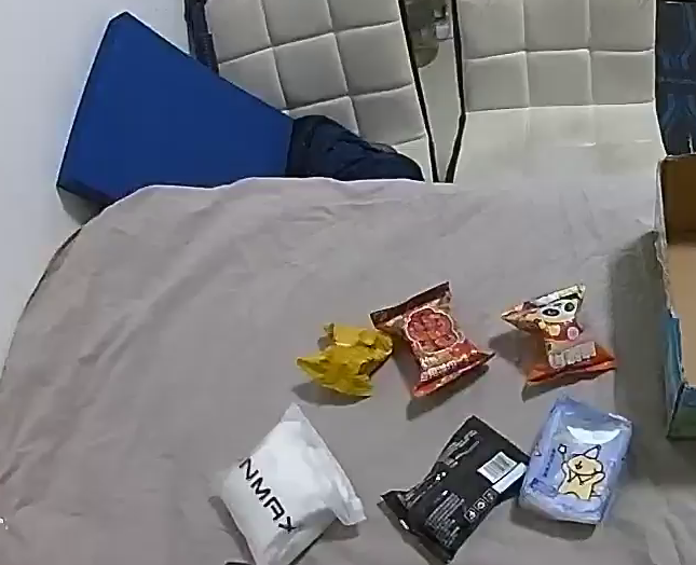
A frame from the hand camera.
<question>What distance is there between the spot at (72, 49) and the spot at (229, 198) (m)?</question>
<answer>Somewhere around 0.368m.</answer>
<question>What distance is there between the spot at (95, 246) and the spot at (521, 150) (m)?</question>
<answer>Somewhere around 0.804m.</answer>
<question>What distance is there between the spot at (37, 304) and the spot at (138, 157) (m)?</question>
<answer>Somewhere around 0.274m.</answer>
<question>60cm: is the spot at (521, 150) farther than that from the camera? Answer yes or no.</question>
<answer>Yes</answer>
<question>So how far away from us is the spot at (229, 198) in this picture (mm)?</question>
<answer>Maybe 859mm.</answer>
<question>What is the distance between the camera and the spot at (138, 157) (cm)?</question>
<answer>It's 97.3cm away.</answer>
